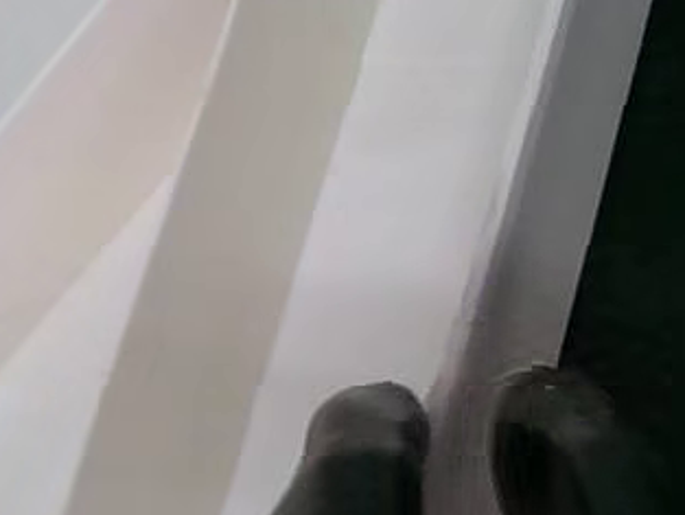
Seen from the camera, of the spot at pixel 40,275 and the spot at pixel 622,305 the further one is the spot at pixel 40,275.
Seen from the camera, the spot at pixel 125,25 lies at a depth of 6.9 inches.
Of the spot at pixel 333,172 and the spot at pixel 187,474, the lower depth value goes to the spot at pixel 187,474.
